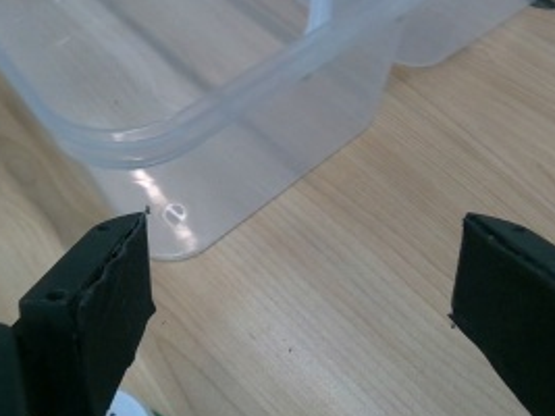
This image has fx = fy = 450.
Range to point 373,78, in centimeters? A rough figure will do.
Roughly 30 cm

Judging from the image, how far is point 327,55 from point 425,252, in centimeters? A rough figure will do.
Roughly 12 cm

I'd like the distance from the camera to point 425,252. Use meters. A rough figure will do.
Roughly 0.24 m

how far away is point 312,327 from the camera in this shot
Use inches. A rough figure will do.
Roughly 8 in

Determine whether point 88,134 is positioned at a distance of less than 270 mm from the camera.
Yes

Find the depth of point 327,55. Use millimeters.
Roughly 178 mm

